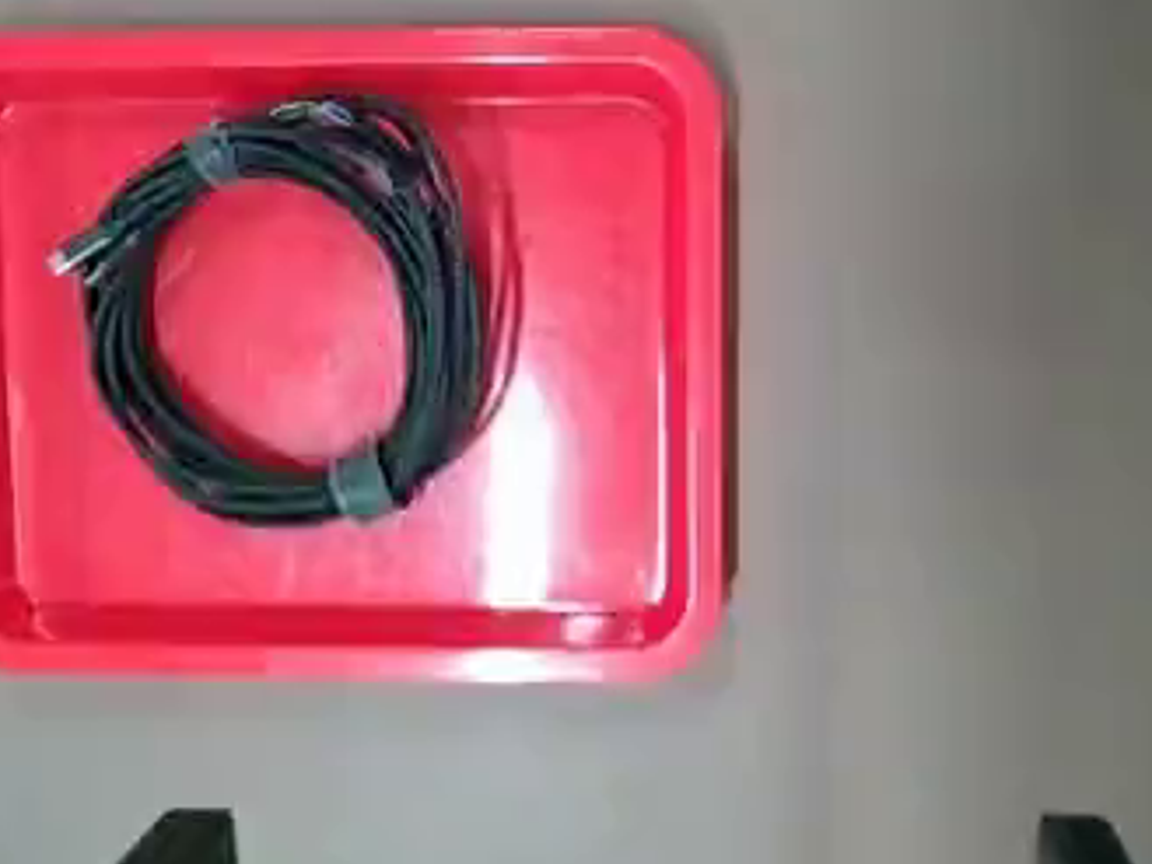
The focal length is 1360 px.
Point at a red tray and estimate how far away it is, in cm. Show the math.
Location: (554, 550)
Opposite edges: (316, 33), (316, 676)
Apparent span = 676 − 33 = 643 px
True span ≈ 26.8 cm
Depth = focal length × true span / apparent span = 1360 × 26.8 / 643 = 56.7 cm
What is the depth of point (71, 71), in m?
0.55
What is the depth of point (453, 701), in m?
0.60
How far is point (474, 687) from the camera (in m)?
0.59
